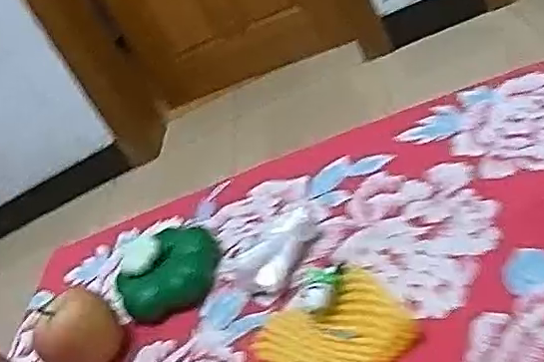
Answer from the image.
[INFO] estimated width of the toy at pixel column 166, row 272: 9.0 centimetres
